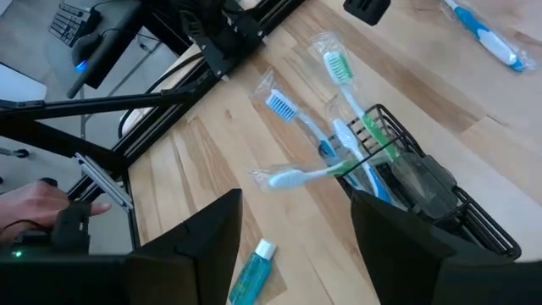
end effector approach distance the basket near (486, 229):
7.9 cm
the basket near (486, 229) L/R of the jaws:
right
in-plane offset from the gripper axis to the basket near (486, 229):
right 15.4 cm; down 7.1 cm
